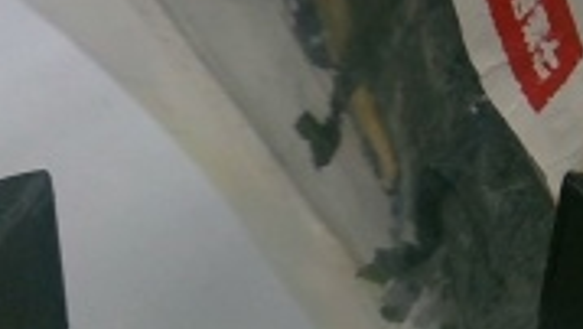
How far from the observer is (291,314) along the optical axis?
0.240 metres

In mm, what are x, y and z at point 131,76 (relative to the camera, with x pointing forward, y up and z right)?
(346, 42, -77)

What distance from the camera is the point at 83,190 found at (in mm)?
263

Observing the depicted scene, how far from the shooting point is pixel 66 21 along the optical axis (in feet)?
1.226

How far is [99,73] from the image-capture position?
0.339 meters

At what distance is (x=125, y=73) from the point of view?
1.135 feet

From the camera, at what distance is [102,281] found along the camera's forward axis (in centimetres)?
22.7

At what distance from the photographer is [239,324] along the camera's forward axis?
0.229 metres

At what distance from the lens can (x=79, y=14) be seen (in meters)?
0.385

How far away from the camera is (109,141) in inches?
11.58
